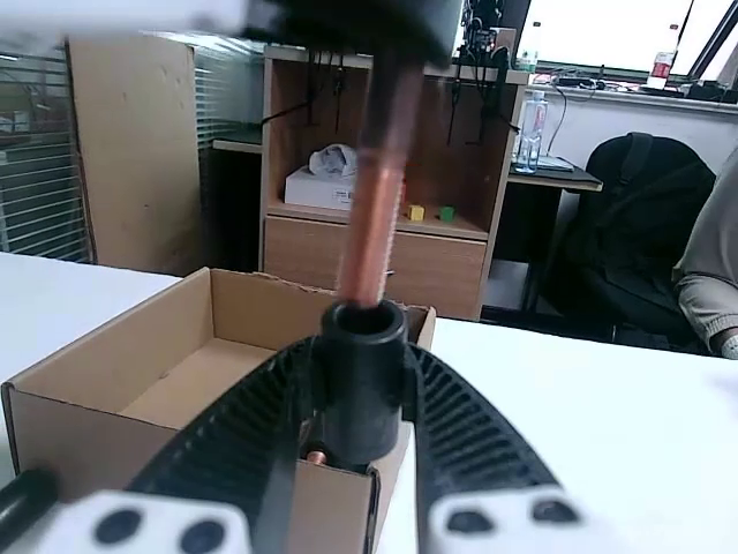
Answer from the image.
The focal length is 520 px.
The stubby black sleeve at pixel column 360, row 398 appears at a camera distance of 11.9 cm.
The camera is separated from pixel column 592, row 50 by 154.7 cm.
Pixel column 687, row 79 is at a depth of 143.9 cm.
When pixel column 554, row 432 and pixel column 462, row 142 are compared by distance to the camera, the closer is pixel column 554, row 432.
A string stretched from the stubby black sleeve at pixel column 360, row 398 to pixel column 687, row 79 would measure 168.4 cm.
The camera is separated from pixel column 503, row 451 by 9.0 cm.
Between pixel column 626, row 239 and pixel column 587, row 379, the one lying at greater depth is pixel column 626, row 239.
